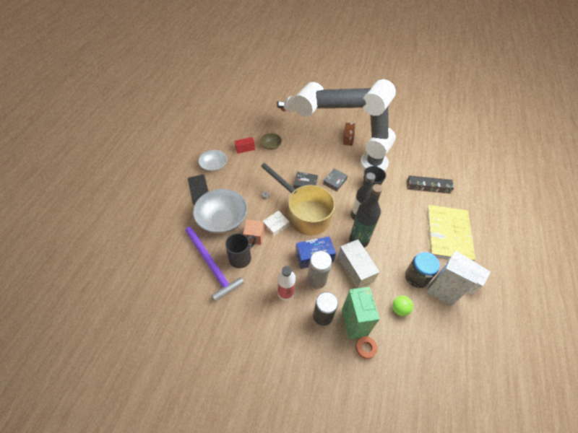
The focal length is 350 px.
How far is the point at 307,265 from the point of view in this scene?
1.235 metres

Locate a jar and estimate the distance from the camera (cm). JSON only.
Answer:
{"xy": [318, 270], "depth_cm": 109.0}

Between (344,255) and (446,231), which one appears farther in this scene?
(446,231)

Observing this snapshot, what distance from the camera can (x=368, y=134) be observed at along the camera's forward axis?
5.444ft

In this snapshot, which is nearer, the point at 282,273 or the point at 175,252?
the point at 282,273

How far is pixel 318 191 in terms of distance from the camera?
1.360 meters

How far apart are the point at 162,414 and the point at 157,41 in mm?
1977

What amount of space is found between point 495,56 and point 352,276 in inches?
69.14

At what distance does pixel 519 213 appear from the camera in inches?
55.53

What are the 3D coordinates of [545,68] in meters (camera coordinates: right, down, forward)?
(1.472, -0.851, 2.023)

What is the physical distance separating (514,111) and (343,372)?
1.579m

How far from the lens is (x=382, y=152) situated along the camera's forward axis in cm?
139.9

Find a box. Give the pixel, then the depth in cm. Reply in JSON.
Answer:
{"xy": [335, 180], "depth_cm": 145.3}

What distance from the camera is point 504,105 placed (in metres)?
1.812

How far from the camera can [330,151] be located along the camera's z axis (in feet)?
5.205

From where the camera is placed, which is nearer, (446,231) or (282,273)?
(282,273)

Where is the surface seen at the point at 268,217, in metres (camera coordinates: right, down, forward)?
(-0.078, 0.004, 1.335)

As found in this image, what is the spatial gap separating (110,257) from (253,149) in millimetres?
726

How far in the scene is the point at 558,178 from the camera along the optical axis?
152.7 cm

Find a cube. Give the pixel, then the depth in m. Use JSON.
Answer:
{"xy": [254, 230], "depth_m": 1.259}
